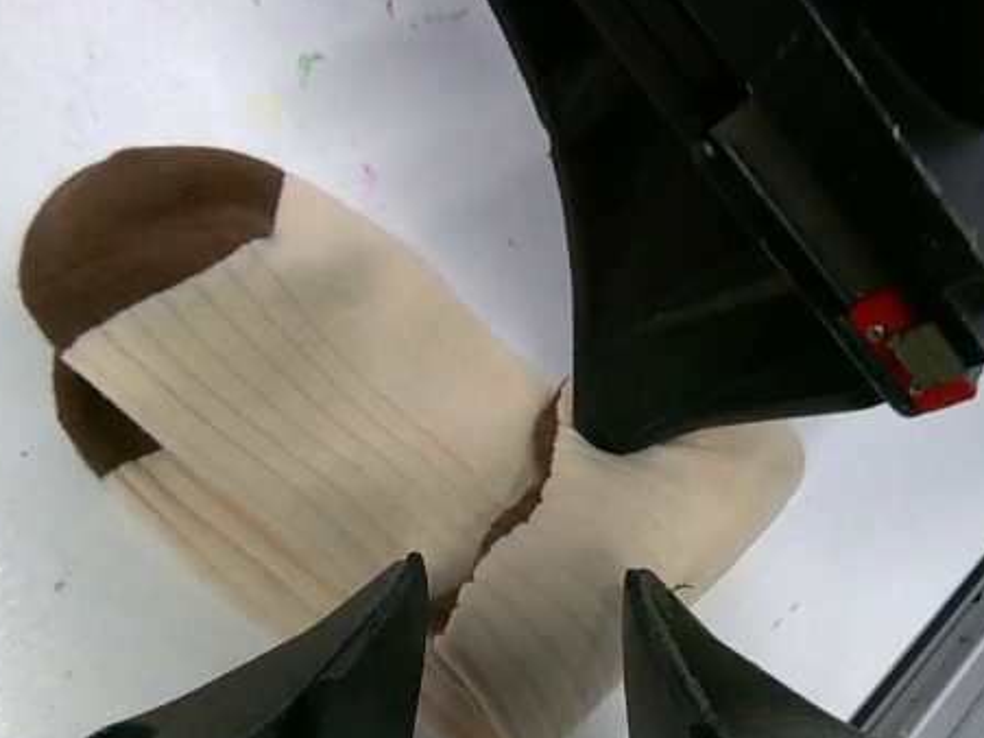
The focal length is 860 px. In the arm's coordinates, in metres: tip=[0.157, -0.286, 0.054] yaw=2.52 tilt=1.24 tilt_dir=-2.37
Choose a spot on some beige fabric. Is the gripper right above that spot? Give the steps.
Beige fabric: at (524, 662)
Where the gripper would land: (483, 601)
Error right in the image ~ 0.008 m
Error up in the image ~ -0.011 m
Image right, in the arm's axes = (cos(yaw), sin(yaw)) = (cos(2.52), sin(2.52)) = (-0.813, 0.582)
Image up, in the arm's axes = (-sin(yaw), cos(yaw)) = (-0.582, -0.813)
Move = error right * image right + error up * image up = 0.008 * (-0.813, 0.582) + (-0.011) * (-0.582, -0.813) = (0.000, 0.014) m
Goal = tip + move = (0.157, -0.286) + (0.000, 0.014) = (0.157, -0.272) m
Length of the move = sqrt(0.000**2 + 0.014**2) = 0.014 m
Lined up (within 0.02 m)? 0.014 < 0.02, so yes
